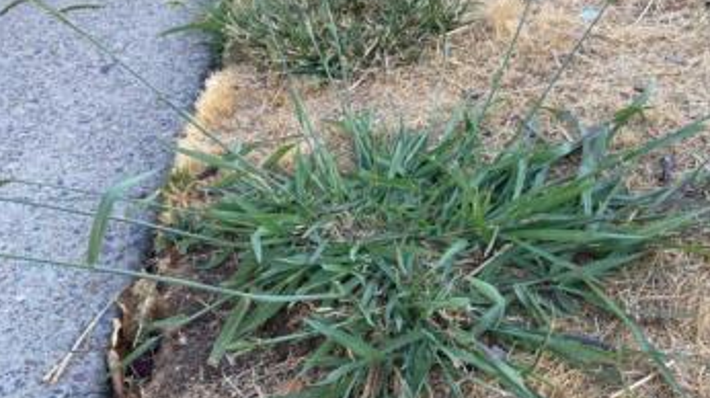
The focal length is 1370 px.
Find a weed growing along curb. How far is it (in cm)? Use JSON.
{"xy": [343, 21], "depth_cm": 165.0}
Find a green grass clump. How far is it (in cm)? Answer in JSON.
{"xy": [436, 263], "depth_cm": 122.3}
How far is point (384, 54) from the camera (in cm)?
161.1
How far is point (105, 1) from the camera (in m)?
1.86
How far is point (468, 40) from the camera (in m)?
1.65
